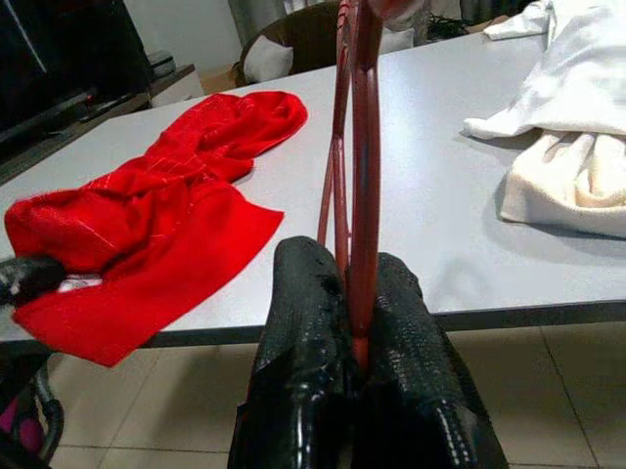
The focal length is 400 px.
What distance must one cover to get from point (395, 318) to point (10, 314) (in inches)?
14.48

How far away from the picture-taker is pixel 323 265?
0.08 m

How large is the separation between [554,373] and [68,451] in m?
1.18

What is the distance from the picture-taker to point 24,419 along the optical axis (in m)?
1.01

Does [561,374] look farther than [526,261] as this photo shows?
Yes

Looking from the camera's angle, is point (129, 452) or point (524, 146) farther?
point (129, 452)

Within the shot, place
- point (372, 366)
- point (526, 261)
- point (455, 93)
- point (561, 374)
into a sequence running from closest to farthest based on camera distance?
point (372, 366) < point (526, 261) < point (455, 93) < point (561, 374)

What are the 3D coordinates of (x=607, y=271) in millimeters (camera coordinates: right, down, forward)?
(163, 23, 215)

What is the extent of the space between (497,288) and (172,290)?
0.725 ft

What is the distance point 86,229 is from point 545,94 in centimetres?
40.1

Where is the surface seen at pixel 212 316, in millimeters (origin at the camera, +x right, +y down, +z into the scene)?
(-69, 59, 270)

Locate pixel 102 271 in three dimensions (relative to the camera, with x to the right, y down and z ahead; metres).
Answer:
(-0.175, 0.034, 0.325)

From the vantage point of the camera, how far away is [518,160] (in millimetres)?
289

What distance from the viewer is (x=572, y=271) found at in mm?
222

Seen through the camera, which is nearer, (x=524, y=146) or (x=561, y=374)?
(x=524, y=146)

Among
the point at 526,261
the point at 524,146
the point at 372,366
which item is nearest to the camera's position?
the point at 372,366

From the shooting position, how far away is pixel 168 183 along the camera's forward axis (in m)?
0.38

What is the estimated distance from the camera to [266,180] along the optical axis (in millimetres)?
429

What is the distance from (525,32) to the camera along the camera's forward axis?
0.59m

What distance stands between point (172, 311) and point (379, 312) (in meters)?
0.24

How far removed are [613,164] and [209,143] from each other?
39.7cm

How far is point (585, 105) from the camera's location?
297mm

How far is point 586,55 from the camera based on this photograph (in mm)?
331
